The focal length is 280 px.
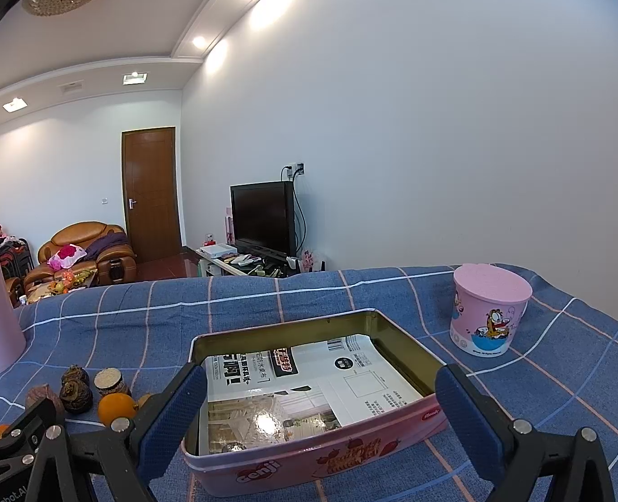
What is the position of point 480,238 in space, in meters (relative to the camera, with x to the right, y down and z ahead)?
(0.641, -0.065, 0.901)

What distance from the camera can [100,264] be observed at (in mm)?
2462

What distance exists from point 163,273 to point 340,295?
3.458 metres

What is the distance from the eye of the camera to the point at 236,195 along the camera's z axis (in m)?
2.034

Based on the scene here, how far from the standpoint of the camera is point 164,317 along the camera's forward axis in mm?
311

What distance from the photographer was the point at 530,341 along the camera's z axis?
0.253 metres

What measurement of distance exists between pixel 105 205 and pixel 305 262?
11.581 feet

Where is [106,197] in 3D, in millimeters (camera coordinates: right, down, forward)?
(-2976, -887, 3262)

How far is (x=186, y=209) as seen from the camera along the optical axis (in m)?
3.814

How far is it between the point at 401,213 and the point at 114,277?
3.015 m

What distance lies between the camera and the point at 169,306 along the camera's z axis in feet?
1.064

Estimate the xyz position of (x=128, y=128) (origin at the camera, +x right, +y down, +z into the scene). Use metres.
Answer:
(-2.743, -1.968, 3.307)

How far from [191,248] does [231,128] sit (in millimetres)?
2172

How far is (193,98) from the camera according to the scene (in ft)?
10.629

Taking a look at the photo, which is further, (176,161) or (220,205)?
(176,161)

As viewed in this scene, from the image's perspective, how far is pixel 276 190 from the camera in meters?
1.636

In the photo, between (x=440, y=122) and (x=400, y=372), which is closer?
(x=400, y=372)

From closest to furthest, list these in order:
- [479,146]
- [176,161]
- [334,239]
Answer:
[479,146] < [334,239] < [176,161]

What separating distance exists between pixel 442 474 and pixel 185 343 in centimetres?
30.0

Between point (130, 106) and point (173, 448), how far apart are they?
4.812m

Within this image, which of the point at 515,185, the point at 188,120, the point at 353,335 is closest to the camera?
the point at 353,335

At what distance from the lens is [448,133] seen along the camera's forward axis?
935 millimetres

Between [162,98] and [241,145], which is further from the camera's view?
[162,98]
